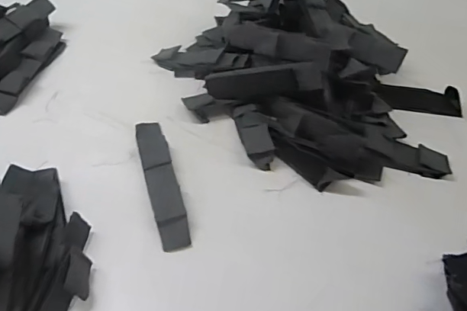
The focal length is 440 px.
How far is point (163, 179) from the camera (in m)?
0.68
